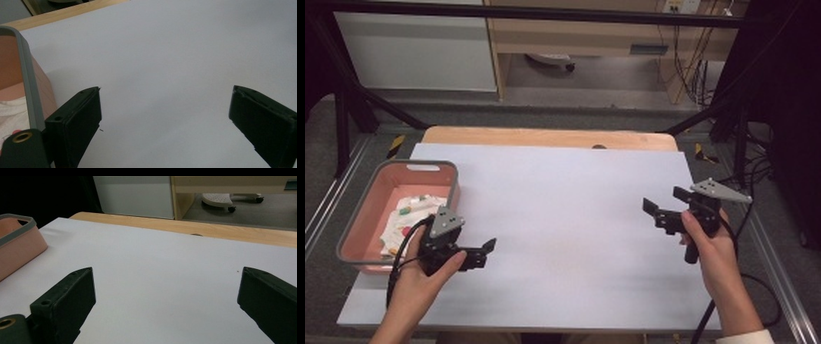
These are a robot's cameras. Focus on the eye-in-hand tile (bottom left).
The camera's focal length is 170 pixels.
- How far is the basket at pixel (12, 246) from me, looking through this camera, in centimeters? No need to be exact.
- 41 centimeters, roughly.
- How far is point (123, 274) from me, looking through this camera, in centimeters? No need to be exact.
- 35 centimeters, roughly.
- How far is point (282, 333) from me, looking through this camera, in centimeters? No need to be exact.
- 7 centimeters, roughly.
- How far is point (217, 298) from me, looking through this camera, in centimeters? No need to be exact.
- 26 centimeters, roughly.
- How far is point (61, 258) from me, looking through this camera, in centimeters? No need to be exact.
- 44 centimeters, roughly.
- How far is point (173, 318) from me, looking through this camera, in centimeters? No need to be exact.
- 25 centimeters, roughly.
